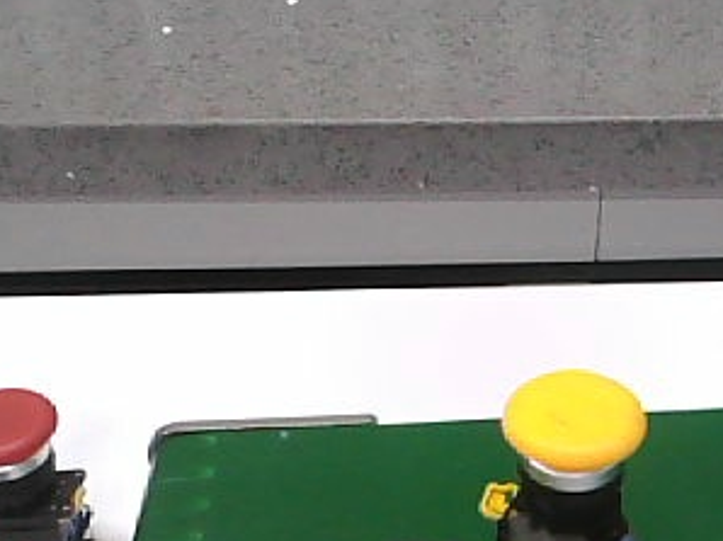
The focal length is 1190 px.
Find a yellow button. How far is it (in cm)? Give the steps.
Location: (571, 420)
Edge pixels: (503, 420), (646, 420)
Size in pixels = 646 − 503 = 143 px
Physical size ≈ 4.0 cm
Depth = focal length × physical size ÷ size in pixels = 1190 × 4.0 ÷ 143 = 33.3 cm
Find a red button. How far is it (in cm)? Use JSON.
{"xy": [1, 428], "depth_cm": 41.2}
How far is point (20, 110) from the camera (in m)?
0.56
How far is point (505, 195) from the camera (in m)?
0.58
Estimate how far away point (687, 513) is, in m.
0.39
